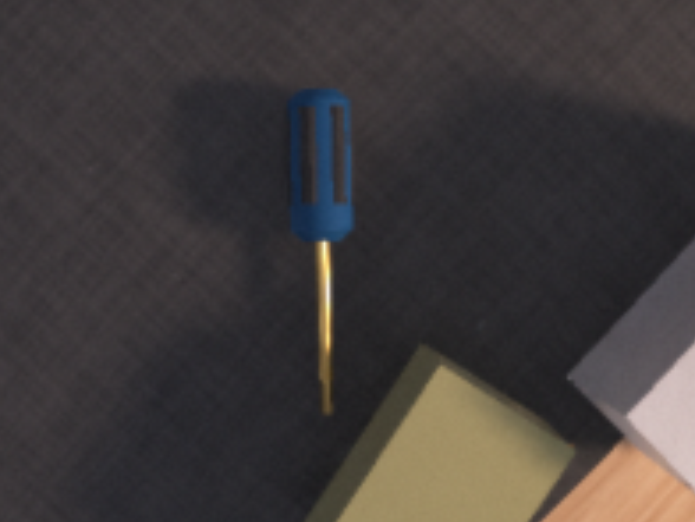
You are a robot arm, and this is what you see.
Range to the surface at column 93, row 111? Round it.
=> 25 cm
Distance of the screwdriver at column 320, row 193 from the lens? Round it.
=> 24 cm
Camera distance of the surface at column 413, row 296? Round it.
=> 26 cm
How far apart, point to point, are the block at column 434, row 495 and the screwdriver at column 320, row 193? Round it.
=> 8 cm
Roughly how far is the surface at column 416, row 495 from the surface at column 93, row 111 in the actual scene? Round it.
=> 14 cm
How far from the camera would you say the block at column 434, row 495 is? Round it.
=> 23 cm
More than 50 cm between the camera and the surface at column 111, row 58?
=> no
